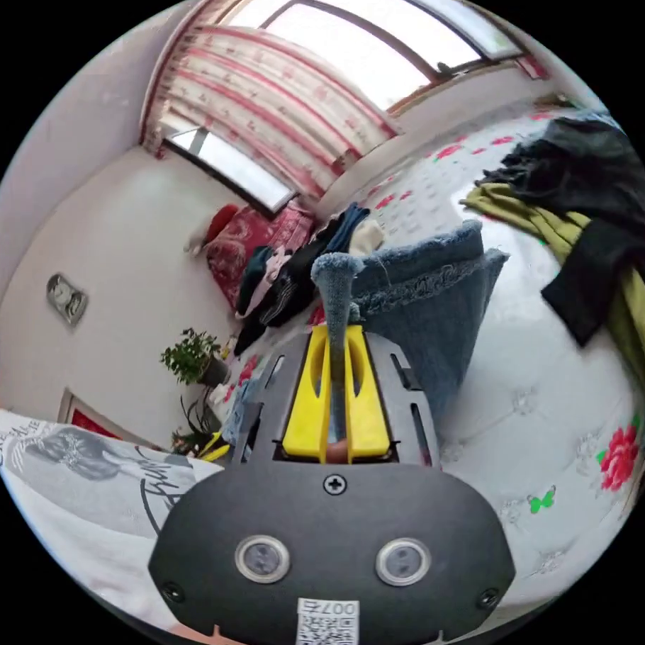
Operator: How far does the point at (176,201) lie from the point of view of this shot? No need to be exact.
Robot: 138 cm
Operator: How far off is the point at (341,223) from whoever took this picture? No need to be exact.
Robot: 67 cm
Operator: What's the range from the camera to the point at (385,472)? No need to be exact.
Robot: 4 cm
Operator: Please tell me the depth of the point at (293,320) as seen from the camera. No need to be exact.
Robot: 89 cm
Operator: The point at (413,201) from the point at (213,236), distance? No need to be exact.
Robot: 146 cm
